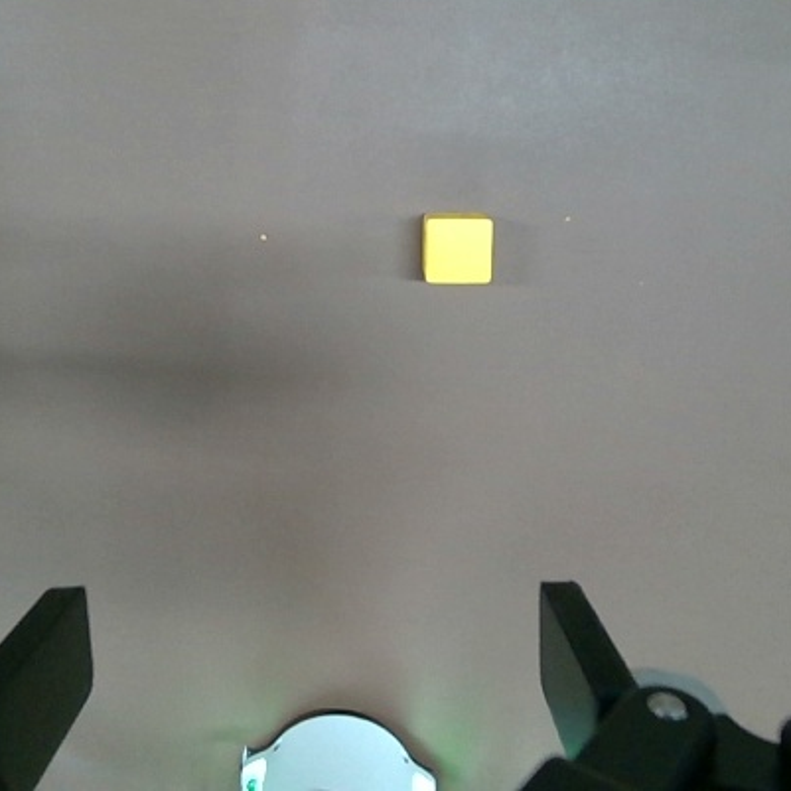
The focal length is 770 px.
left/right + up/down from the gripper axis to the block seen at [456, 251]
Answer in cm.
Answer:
right 8.3 cm, then up 6.3 cm
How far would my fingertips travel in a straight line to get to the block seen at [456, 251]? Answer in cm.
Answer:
43.5 cm
